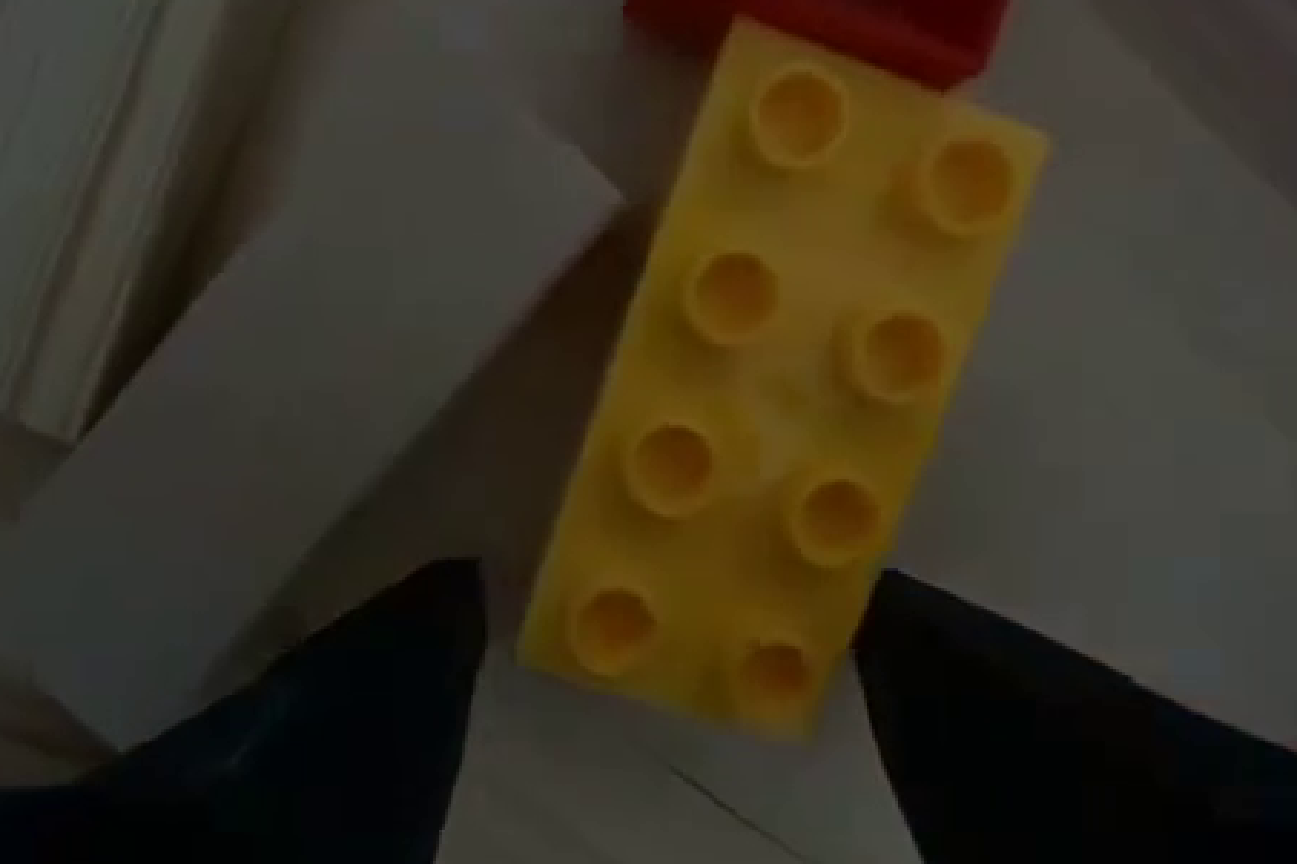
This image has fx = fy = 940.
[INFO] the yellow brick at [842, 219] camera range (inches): 3.1
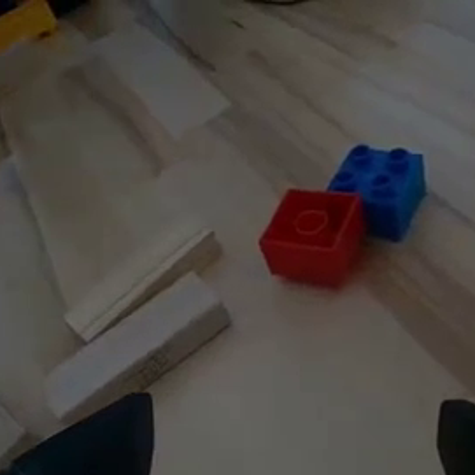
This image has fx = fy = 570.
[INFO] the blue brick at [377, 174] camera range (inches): 9.0
